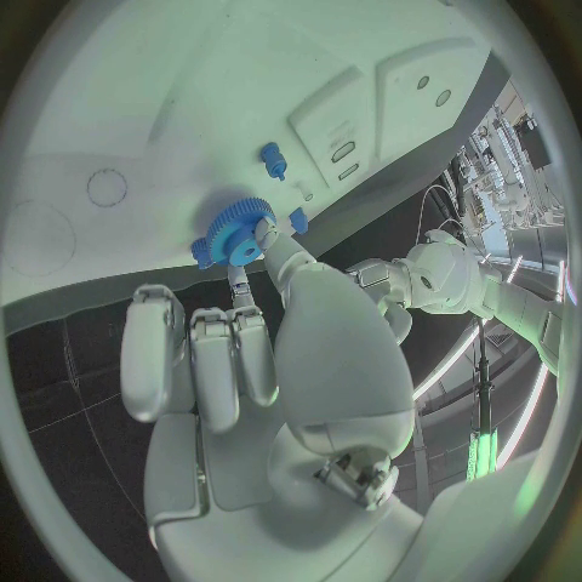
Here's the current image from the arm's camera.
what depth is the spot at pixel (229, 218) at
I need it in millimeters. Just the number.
111
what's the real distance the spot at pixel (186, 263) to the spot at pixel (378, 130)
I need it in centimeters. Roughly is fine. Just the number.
24
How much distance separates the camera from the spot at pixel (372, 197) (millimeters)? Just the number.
300
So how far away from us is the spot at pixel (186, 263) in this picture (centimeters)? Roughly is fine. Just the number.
18
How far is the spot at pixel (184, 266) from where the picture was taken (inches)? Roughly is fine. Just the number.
7
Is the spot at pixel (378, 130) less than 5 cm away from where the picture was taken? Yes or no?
no
